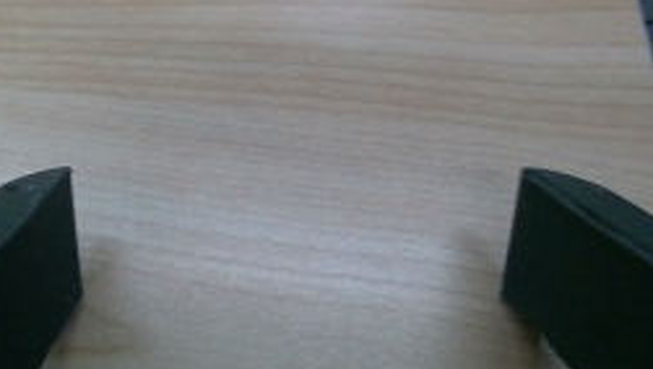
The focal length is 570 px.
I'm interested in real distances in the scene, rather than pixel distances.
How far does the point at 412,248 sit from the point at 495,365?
0.95 inches

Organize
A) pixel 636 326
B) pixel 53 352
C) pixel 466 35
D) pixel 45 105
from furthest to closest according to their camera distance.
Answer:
1. pixel 466 35
2. pixel 45 105
3. pixel 53 352
4. pixel 636 326

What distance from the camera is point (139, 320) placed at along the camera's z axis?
0.319 feet

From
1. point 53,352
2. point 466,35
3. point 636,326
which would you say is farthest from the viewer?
point 466,35

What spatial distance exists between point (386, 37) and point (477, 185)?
0.133 feet

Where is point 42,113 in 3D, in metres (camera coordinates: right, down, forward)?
(-0.060, -0.015, 0.112)

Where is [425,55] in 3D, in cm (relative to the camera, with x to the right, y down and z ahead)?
(2.2, -2.9, 13.2)

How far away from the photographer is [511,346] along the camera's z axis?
105mm

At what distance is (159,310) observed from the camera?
0.323ft

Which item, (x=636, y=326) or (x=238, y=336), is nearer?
(x=636, y=326)

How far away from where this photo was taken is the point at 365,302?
0.343ft

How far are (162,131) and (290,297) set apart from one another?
0.043m

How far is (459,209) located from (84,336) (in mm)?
74

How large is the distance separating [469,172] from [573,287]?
0.138 feet

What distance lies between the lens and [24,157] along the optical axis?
0.353 feet

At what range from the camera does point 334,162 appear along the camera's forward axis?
0.116 meters

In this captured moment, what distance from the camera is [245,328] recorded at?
0.099 meters

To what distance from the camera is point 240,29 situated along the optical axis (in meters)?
0.129

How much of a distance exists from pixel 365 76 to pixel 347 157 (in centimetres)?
2.1

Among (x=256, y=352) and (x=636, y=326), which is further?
(x=256, y=352)

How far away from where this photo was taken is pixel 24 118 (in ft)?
0.365

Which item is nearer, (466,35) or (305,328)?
(305,328)

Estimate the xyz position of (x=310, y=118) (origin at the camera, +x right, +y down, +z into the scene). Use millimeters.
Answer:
(-4, -14, 120)
